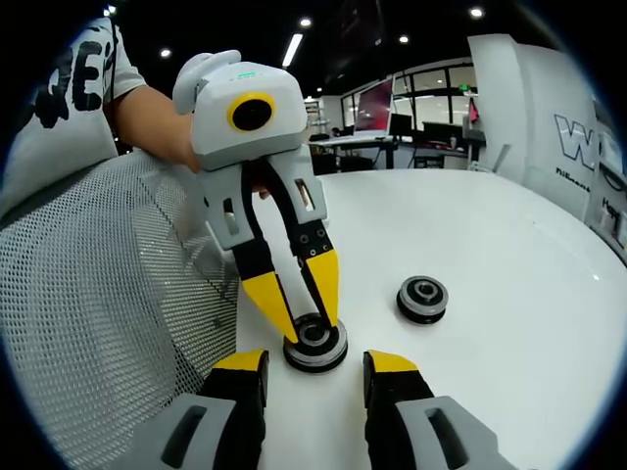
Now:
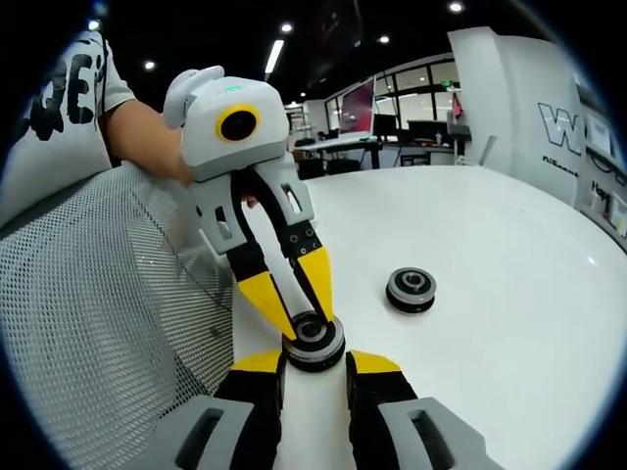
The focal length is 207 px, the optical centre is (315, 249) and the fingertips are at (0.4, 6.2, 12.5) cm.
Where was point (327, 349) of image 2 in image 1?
[329, 354]
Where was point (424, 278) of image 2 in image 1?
[437, 289]
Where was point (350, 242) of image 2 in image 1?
[361, 244]
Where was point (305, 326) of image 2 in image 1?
[308, 329]
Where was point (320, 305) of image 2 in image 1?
[325, 309]
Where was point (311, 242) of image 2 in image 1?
[321, 243]
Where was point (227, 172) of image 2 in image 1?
[238, 163]
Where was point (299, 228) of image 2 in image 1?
[310, 228]
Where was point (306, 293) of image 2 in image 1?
[312, 295]
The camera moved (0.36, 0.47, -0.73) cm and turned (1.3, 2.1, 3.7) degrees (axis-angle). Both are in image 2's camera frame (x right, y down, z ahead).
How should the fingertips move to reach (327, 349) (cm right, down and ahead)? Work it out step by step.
In image 1: (329, 354)
Lens distortion: too large to triangulate
Depth by eye ≈ 11.9 cm
Right of the camera ≈ 0.8 cm
Down from the camera ≈ 6.3 cm
Offset = (right, down, depth) - fingertips = (0.8, 6.3, 11.9) - (0.4, 6.2, 12.5) = (0.4, 0.1, -0.6) cm
Between the fingers? yes
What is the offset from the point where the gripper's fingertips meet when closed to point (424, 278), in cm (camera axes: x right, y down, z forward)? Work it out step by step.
In image 1: (437, 289)
Lens distortion: too large to triangulate
Depth by eye ≈ 15.5 cm
Right of the camera ≈ 9.2 cm
Down from the camera ≈ 2.5 cm
Offset = (right, down, depth) - fingertips = (9.2, 2.5, 15.5) - (0.4, 6.2, 12.5) = (8.8, -3.7, 3.0) cm
Between the fingers? no
